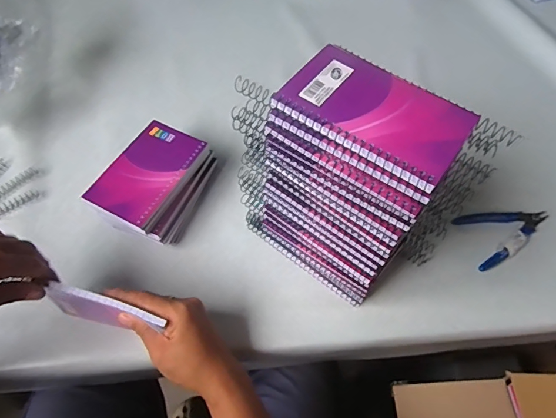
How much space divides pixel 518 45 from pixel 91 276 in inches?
29.15

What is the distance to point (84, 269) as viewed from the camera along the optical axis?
0.457m

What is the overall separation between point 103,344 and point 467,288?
39.9 centimetres

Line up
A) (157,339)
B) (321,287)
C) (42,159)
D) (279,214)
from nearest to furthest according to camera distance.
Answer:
(157,339)
(279,214)
(321,287)
(42,159)

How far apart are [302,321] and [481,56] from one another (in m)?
0.535

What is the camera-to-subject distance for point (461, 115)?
29.2 cm

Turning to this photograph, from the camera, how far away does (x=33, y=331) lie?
0.419 m

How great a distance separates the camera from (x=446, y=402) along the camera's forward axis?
52.2 centimetres

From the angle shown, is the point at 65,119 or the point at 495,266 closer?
the point at 495,266

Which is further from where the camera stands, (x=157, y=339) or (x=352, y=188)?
(x=157, y=339)

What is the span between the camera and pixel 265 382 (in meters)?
0.560

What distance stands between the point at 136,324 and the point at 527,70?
0.680 meters

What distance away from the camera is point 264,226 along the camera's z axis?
1.440ft

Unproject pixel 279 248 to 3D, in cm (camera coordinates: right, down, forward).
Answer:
(0.2, 4.5, 45.9)

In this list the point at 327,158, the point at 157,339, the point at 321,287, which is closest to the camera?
the point at 327,158

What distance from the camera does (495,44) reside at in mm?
673

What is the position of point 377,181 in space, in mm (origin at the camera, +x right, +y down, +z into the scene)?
(70, -19, 281)

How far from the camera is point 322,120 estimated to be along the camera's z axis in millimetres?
284

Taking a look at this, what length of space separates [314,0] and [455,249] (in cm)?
52.2

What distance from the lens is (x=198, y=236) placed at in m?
0.484

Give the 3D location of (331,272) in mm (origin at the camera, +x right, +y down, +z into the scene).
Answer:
(55, 66, 414)

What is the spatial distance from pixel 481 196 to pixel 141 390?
1.661 feet
